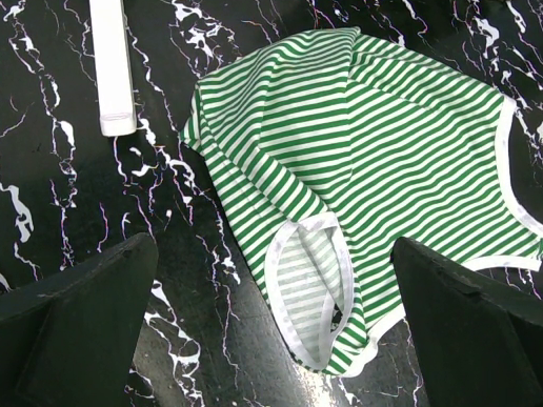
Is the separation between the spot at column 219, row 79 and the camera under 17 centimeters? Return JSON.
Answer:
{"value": false}
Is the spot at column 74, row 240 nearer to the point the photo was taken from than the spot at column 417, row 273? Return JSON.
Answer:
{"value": false}
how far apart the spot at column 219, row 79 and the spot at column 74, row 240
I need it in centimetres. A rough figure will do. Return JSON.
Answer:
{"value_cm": 20}
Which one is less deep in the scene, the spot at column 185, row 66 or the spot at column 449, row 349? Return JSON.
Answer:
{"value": "spot at column 449, row 349"}
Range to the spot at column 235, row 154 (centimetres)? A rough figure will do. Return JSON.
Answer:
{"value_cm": 35}
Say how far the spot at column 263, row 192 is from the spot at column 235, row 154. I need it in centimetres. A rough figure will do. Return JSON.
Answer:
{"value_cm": 4}
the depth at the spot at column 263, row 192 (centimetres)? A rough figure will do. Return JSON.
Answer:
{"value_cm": 35}
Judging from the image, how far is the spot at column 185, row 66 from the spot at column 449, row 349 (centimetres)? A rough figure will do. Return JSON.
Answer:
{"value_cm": 38}
